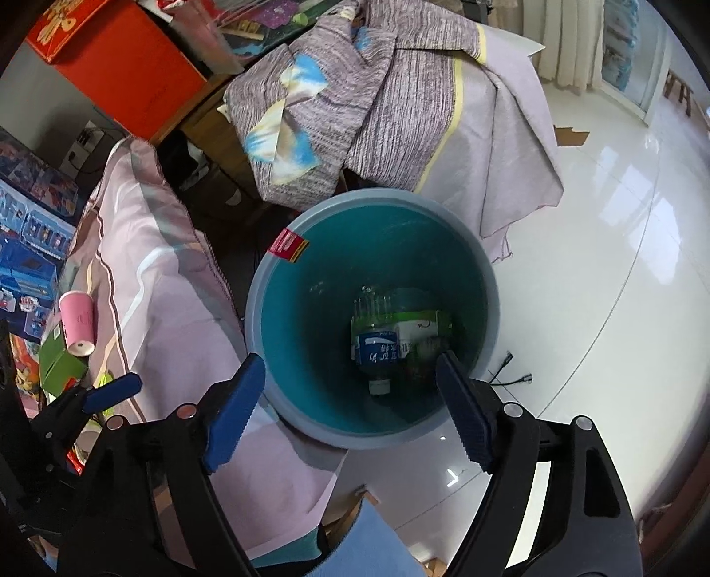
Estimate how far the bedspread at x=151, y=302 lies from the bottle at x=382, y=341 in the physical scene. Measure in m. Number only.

0.287

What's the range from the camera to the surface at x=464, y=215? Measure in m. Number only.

0.395

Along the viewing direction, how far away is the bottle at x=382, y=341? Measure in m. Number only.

0.369

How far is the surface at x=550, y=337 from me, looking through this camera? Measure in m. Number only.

0.510

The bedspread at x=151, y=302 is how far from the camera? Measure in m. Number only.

0.203

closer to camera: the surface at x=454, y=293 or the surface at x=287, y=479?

surface at x=287, y=479

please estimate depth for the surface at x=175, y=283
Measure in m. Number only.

0.217

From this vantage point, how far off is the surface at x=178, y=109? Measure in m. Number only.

0.414

